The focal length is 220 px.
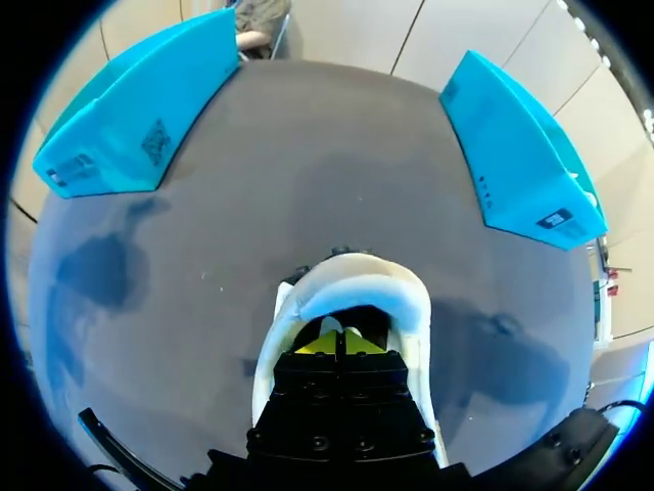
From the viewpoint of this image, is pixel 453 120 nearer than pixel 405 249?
No

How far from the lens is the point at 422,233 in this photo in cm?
21.4

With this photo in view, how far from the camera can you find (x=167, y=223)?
0.17 m

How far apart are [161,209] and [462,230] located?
342mm

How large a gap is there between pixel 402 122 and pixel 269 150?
196 mm

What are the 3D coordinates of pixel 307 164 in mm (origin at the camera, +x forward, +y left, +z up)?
(213, 37, 93)

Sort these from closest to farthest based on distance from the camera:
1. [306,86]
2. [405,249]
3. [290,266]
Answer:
[290,266]
[405,249]
[306,86]

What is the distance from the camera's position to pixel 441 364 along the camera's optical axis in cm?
17.6

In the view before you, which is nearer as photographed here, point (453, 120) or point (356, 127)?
point (356, 127)

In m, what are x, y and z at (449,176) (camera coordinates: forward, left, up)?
(0.251, -0.144, 0.101)

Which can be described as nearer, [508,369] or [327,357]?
[327,357]

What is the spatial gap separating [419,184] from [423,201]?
0.02m

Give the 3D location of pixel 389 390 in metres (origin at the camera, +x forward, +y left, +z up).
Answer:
(0.066, -0.018, -0.051)

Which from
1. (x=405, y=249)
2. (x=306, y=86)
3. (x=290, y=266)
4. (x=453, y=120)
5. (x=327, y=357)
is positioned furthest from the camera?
(x=453, y=120)

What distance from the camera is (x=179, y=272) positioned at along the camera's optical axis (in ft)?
0.51

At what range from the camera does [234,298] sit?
162 millimetres

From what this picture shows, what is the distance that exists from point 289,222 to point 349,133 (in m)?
0.14

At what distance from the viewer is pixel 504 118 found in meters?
0.18

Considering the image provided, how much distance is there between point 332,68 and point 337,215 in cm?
32.8

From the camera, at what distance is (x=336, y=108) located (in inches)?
9.93

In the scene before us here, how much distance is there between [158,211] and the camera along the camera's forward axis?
16.7cm

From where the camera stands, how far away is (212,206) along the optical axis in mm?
181

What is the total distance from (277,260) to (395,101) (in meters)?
0.31
